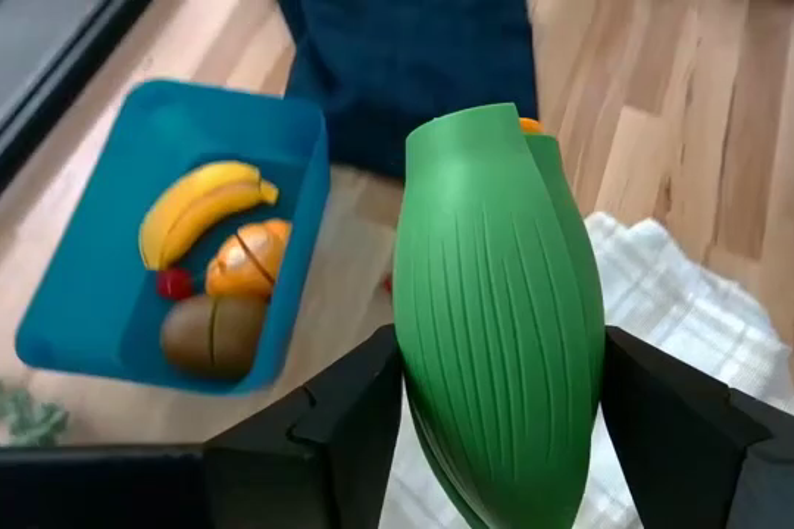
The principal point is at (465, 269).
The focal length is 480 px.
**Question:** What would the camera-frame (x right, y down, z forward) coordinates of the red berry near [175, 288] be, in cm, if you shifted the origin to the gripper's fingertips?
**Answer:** [-19.8, -0.6, 19.8]

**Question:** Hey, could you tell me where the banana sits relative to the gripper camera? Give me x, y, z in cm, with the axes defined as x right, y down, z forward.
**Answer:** [-16.4, -5.4, 31.9]

